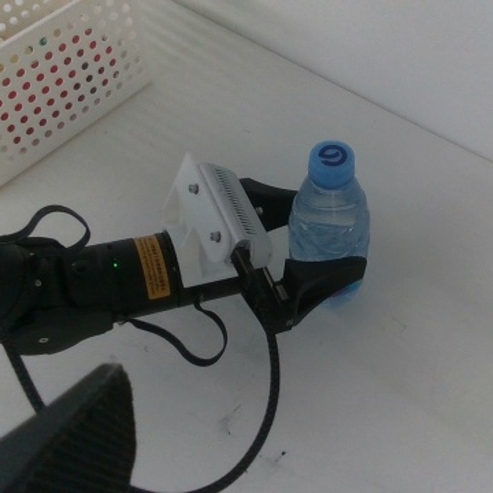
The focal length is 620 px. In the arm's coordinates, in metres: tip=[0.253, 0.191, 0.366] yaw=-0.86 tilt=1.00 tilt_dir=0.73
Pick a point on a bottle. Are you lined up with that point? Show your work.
Bottle: pixel (330, 221)
Going straight down, the gripper lands: below the image
Error right in the image ~ 0.017 m
Error up in the image ~ 0.240 m
Image right, in the arm's axes = (cos(yaw), sin(yaw)) = (cos(-0.86), sin(-0.86)) = (0.652, -0.758)
Image up, in the arm's axes = (-sin(yaw), cos(yaw)) = (0.758, 0.652)
Move = error right * image right + error up * image up = 0.017 * (0.652, -0.758) + 0.240 * (0.758, 0.652) = (0.193, 0.144) m
Goal = tip + move = (0.253, 0.191) + (0.193, 0.144) = (0.446, 0.335) m
Length of the move = sqrt(0.193**2 + 0.144**2) = 0.241 m
Lined up (within 0.02 m)? 0.241 >= 0.02, so no
